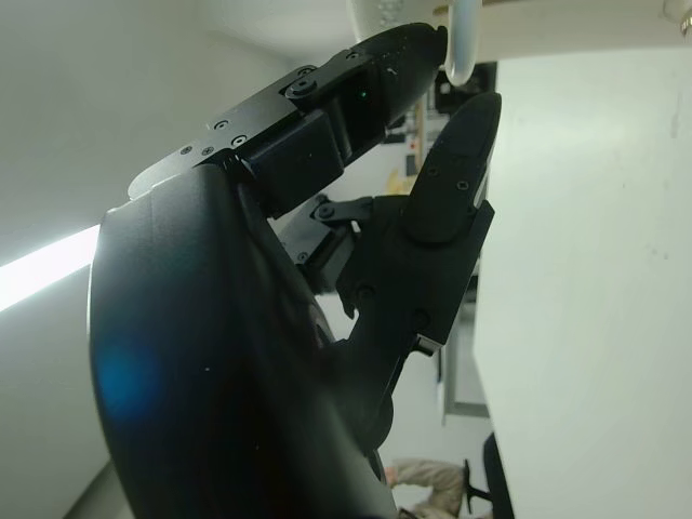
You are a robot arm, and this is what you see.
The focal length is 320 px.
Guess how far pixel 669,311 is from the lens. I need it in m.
Pixel 669,311 sits about 0.184 m away.

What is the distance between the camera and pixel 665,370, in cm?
Estimated at 18.7 cm.

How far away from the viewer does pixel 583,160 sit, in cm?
Maybe 27.1 cm.

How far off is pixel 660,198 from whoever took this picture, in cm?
Roughly 18.8 cm from the viewpoint.

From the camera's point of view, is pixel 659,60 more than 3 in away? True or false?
true

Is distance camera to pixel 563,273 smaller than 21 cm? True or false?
false

